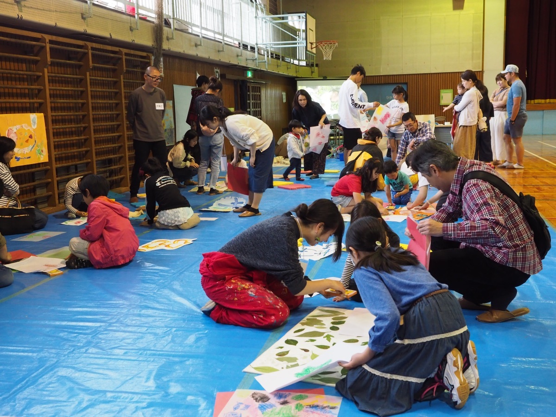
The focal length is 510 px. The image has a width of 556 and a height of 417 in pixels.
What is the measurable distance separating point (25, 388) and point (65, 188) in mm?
4412

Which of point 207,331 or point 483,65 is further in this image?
point 483,65

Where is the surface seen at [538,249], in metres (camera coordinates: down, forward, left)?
(0.21, 2.55, -1.30)

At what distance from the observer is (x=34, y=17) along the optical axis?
5.17 metres

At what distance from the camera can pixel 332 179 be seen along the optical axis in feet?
26.2

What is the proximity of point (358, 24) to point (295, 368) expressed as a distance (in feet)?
51.9

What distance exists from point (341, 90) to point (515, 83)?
2.84m

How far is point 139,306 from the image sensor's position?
3.03 m

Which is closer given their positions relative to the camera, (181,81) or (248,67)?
(181,81)

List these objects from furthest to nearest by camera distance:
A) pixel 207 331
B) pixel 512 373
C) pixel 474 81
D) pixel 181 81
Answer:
pixel 181 81 > pixel 474 81 > pixel 207 331 > pixel 512 373

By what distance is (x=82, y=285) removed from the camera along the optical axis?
3.43m

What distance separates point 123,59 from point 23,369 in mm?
5728

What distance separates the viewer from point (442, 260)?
8.87ft

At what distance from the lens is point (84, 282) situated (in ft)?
11.4

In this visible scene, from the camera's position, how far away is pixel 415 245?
272 cm

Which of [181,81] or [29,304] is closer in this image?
[29,304]

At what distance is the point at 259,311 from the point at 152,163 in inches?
103

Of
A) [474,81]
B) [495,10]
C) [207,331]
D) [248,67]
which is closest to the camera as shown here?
[207,331]

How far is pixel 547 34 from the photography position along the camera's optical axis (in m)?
15.4

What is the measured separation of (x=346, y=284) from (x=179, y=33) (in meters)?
6.48

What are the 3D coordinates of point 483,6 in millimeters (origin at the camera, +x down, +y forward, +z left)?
(-5985, 15125, -6081)

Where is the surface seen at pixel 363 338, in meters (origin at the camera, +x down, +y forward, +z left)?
(0.61, 2.39, -0.40)

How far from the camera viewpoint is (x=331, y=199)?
6.06m
